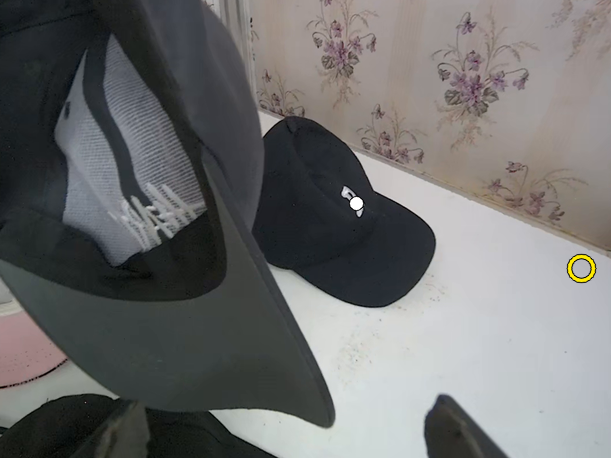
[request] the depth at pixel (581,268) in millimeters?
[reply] 471 millimetres.
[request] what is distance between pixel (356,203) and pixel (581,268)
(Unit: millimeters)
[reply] 274 millimetres.
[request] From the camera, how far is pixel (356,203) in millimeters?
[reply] 448 millimetres.
